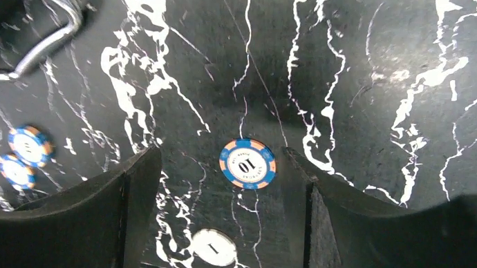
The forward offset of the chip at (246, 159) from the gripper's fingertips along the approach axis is 2.8 cm.
